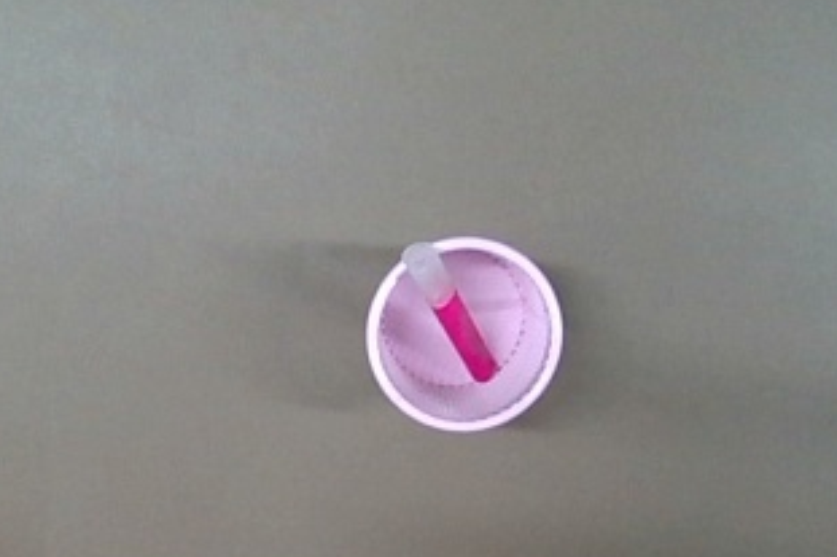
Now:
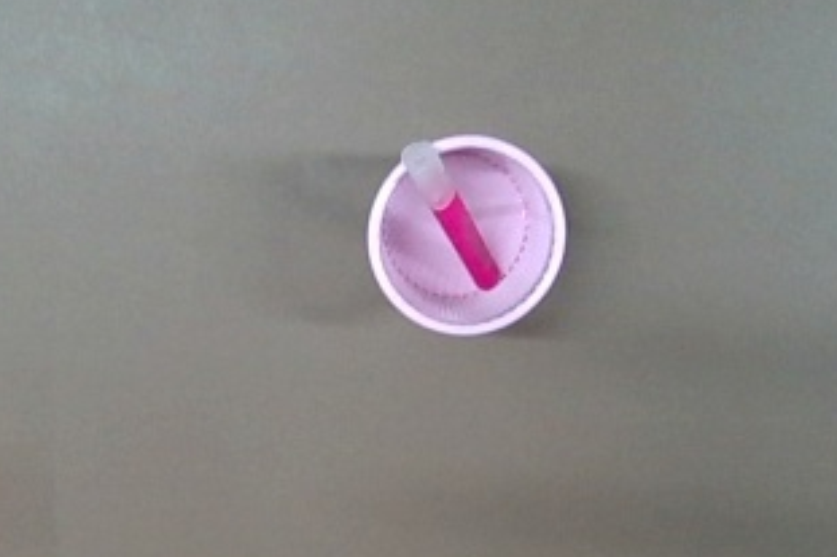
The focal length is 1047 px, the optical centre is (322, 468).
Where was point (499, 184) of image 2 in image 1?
[497, 278]
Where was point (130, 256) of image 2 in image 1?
[130, 336]
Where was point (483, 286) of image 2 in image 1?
[479, 379]
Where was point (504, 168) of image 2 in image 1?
[503, 265]
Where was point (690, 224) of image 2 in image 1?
[685, 324]
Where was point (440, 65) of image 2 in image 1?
[442, 162]
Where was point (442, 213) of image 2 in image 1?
[441, 311]
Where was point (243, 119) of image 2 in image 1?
[247, 206]
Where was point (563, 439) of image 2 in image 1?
[555, 531]
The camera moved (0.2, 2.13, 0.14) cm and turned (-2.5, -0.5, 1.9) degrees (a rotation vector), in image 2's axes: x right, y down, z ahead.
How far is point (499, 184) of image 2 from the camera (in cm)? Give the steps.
Same point in image 1: (497, 278)
Lens distortion: small
With the camera's turn undone = (497, 278) rotated by (2.5, 0.5, -1.9) degrees = (501, 224)
Parallax in y = 224 - 184 = 40 px
Pixels from centre = 224 - 468 = -244 px
Depth = (focal length * move down - pixels from centre * move ahead) / parallax = (1047 * 2.13 - (-244) * 0.14) / 40 = (2230.11 - (-34.16)) / 40 = 2264.27 / 40 = 56.6 cm
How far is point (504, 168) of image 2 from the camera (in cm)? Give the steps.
Same point in image 1: (503, 265)
Lens distortion: small
With the camera's turn undone = (503, 265) rotated by (2.5, 0.5, -1.9) degrees = (507, 211)
Parallax in y = 211 - 168 = 43 px
Pixels from centre = 211 - 468 = -257 px
Depth = (focal length * move down - pixels from centre * move ahead) / parallax = (1047 * 2.13 - (-257) * 0.14) / 43 = (2230.11 - (-35.98)) / 43 = 2266.09 / 43 = 52.7 cm
